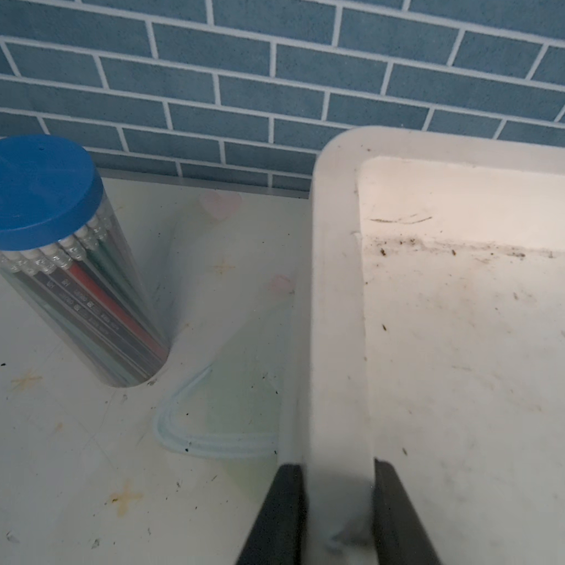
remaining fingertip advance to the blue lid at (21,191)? 12.0 centimetres
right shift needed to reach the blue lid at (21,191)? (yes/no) no
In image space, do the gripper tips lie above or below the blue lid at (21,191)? below
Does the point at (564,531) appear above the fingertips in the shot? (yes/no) no
